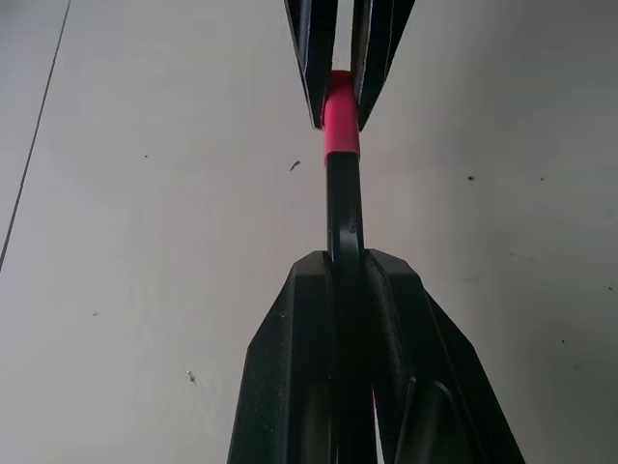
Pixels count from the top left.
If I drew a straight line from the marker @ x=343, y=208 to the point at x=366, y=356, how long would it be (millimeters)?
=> Roughly 36 millimeters.
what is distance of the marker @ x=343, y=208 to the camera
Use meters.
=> Somewhere near 0.09 meters.
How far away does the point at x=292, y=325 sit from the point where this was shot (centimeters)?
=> 7 centimeters.
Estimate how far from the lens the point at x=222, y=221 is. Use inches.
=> I'd say 7 inches.
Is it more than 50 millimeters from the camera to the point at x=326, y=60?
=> Yes
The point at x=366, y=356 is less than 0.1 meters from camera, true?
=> Yes
